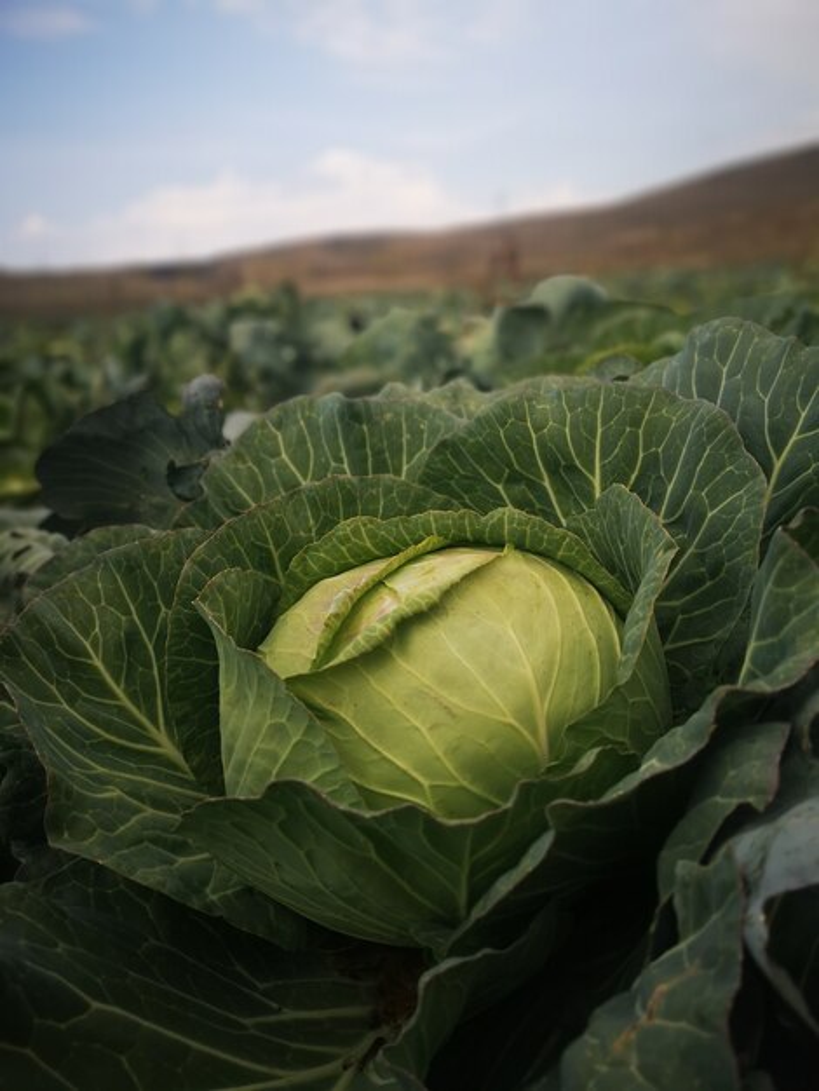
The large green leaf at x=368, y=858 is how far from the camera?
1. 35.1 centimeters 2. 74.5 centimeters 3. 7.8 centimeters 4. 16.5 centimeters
2

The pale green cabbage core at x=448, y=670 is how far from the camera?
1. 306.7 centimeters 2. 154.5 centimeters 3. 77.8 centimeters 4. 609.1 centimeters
3

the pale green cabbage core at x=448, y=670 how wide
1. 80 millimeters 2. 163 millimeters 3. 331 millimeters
2

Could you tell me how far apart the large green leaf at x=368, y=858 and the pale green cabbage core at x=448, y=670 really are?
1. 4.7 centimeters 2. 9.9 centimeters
2

